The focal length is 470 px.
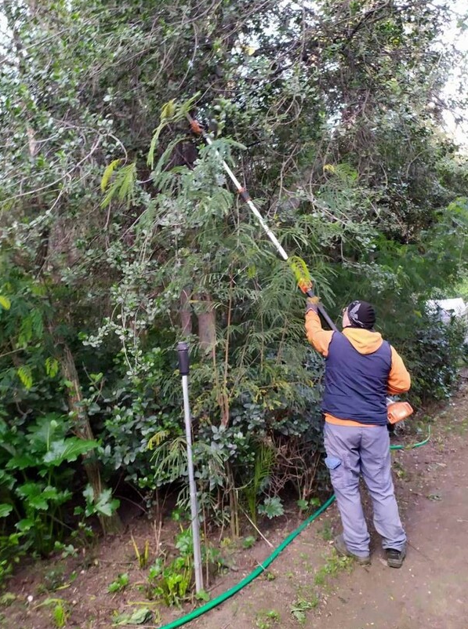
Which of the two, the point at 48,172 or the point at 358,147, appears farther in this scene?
the point at 358,147

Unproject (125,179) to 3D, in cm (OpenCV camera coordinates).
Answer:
(-79, -98, 345)

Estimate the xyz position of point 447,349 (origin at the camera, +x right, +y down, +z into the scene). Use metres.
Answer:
(3.81, 0.62, 8.50)

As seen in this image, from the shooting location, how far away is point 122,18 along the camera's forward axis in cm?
411

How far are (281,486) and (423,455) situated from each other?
8.70 ft

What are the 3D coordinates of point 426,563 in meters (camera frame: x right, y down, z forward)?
(1.46, 1.89, 3.60)

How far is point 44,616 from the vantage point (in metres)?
3.18

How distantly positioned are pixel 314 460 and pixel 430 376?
4.44 meters

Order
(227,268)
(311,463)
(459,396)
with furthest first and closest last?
1. (459,396)
2. (311,463)
3. (227,268)

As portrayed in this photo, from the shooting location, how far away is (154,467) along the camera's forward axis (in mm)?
3599

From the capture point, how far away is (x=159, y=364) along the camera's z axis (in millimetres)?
3908

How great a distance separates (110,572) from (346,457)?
201 centimetres

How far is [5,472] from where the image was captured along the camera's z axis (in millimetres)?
3637

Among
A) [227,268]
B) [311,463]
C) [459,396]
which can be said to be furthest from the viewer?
[459,396]

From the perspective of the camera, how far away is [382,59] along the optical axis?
16.6 feet

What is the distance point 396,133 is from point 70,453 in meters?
4.54

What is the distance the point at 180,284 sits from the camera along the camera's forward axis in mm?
3500

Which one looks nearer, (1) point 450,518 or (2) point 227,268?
(2) point 227,268

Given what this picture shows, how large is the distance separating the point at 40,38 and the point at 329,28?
2.68m

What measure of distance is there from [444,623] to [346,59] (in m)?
5.00

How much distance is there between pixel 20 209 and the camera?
3963mm

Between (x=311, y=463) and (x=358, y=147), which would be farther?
(x=358, y=147)

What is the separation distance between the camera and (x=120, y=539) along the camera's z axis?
4.01 m
